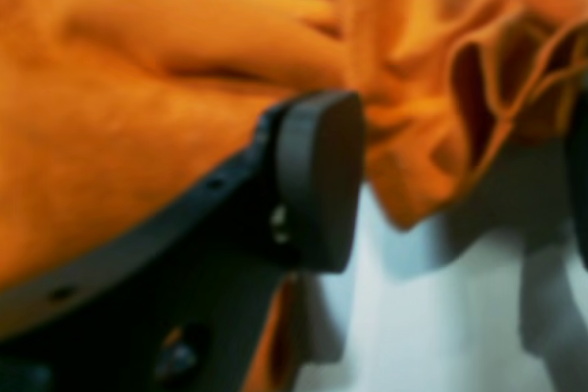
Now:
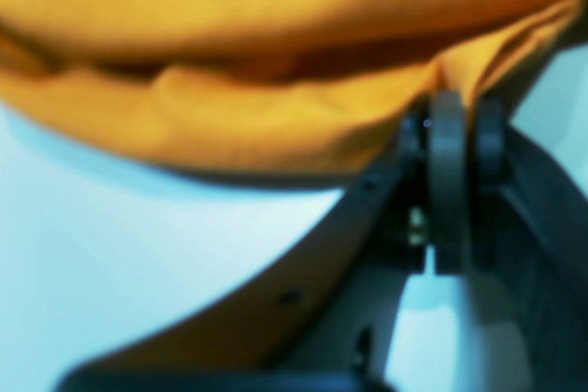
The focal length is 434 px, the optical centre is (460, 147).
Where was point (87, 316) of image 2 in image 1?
out of view
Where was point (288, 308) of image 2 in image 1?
on the gripper
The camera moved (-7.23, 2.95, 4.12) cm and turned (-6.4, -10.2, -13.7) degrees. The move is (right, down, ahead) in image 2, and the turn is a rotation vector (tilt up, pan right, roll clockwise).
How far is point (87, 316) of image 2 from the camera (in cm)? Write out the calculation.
Match in image 1: out of view, so can't triangulate
Estimated depth ~ 13.4 cm
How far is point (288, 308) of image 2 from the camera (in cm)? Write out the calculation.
Match in image 1: it moves with the camera, so can't triangulate
Estimated depth ~ 5.4 cm
